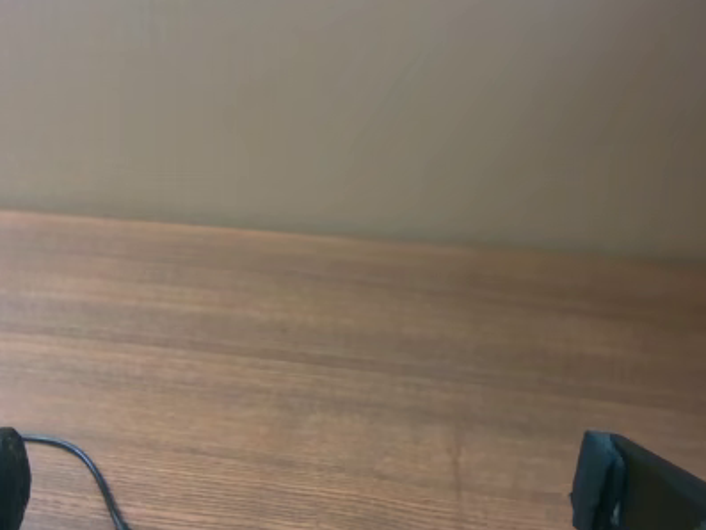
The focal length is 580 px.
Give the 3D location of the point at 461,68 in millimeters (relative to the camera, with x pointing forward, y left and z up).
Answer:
(566, -105, 192)

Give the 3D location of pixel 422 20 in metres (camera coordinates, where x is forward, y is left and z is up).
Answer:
(0.546, -0.065, 0.233)

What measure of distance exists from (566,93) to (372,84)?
190mm

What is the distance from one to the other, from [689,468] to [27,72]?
665 millimetres

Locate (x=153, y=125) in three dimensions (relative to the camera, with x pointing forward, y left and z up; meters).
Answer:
(0.596, 0.213, 0.149)

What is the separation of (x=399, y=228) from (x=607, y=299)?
21.9 cm

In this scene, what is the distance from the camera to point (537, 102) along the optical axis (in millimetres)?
580

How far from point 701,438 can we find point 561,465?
0.104 meters

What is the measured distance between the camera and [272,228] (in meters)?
0.647

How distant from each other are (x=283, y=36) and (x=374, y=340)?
0.311 meters

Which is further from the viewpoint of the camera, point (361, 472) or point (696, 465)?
point (696, 465)

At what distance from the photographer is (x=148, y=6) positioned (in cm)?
54.2

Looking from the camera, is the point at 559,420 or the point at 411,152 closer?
the point at 559,420

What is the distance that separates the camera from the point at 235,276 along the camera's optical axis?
53.2 centimetres

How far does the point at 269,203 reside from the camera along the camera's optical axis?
0.634m

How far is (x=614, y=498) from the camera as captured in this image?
91mm

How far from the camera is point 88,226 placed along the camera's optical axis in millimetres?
604

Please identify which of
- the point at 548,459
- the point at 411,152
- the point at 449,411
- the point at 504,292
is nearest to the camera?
the point at 548,459

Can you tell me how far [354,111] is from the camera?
23.08 inches

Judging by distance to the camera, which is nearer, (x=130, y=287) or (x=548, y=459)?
(x=548, y=459)

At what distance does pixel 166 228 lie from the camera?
0.615m

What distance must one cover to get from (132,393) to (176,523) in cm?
11.2

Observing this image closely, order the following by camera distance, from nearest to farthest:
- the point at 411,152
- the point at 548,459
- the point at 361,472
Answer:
the point at 361,472 → the point at 548,459 → the point at 411,152
